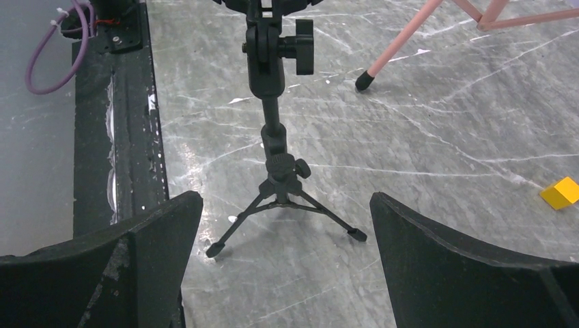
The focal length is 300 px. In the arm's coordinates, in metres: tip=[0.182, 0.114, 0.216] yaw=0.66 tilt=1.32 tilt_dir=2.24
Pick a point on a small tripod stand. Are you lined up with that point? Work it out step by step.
Small tripod stand: pixel (280, 186)
Spot straight below the gripper: (297, 258)
Offset right in the image: about -0.013 m
Offset up in the image: about 0.056 m
Image right, in the arm's axes = (cos(yaw), sin(yaw)) = (cos(0.66), sin(0.66)) = (0.790, 0.613)
Image up, in the arm's axes = (-sin(yaw), cos(yaw)) = (-0.613, 0.790)
Move = offset right * image right + offset up * image up = -0.013 * (0.790, 0.613) + 0.056 * (-0.613, 0.790) = (-0.045, 0.036) m
New position = tip + move = (0.182, 0.114) + (-0.045, 0.036) = (0.137, 0.150) m
Length of the move = sqrt((-0.045)^2 + 0.036^2) = 0.058 m
Lined up (within 0.02 m)? 0.058 >= 0.02, so no
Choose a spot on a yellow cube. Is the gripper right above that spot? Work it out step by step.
Yellow cube: pixel (560, 194)
Spot straight below the gripper: (297, 258)
Offset right in the image: about 0.306 m
Offset up in the image: about 0.066 m
Image right, in the arm's axes = (cos(yaw), sin(yaw)) = (cos(0.66), sin(0.66)) = (0.790, 0.613)
Image up, in the arm's axes = (-sin(yaw), cos(yaw)) = (-0.613, 0.790)
Move = offset right * image right + offset up * image up = 0.306 * (0.790, 0.613) + 0.066 * (-0.613, 0.790) = (0.201, 0.240) m
New position = tip + move = (0.182, 0.114) + (0.201, 0.240) = (0.383, 0.354) m
Length of the move = sqrt(0.201^2 + 0.240^2) = 0.313 m
Lined up (within 0.02 m)? 0.313 >= 0.02, so no
